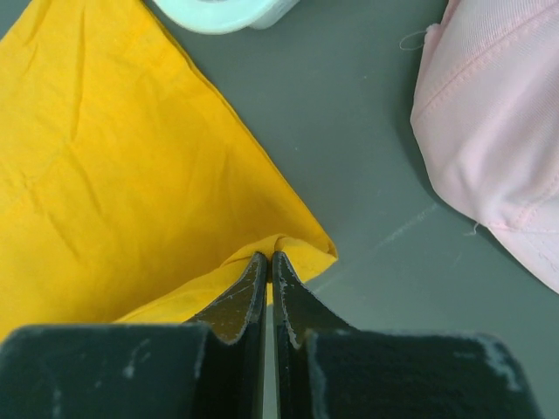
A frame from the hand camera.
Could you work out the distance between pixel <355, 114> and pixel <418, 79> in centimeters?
4.8 centimetres.
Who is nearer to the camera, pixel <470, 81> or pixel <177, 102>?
Pixel <470, 81>.
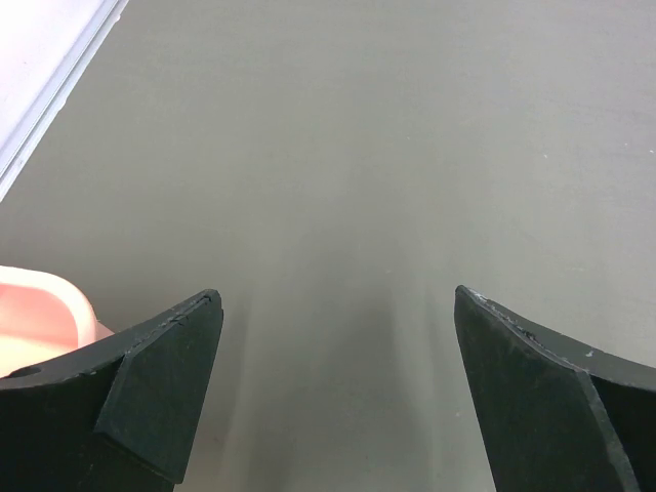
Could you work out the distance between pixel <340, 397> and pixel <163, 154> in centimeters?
18.6 centimetres.
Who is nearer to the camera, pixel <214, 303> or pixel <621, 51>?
Pixel <214, 303>.
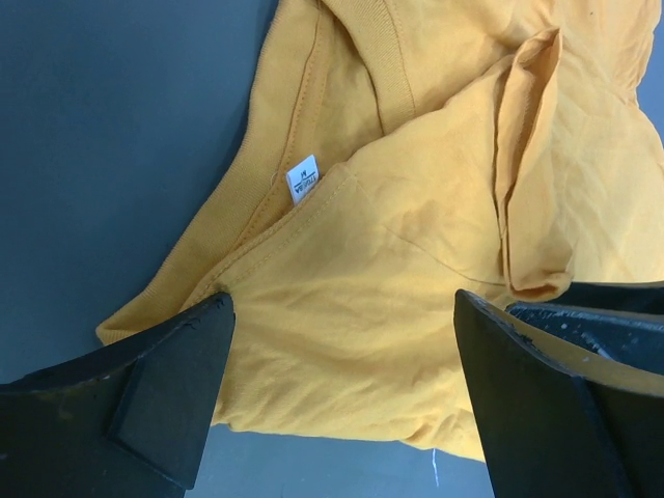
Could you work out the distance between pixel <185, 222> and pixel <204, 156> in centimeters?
2.4 centimetres.
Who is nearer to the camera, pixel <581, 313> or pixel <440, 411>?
Pixel <581, 313>.
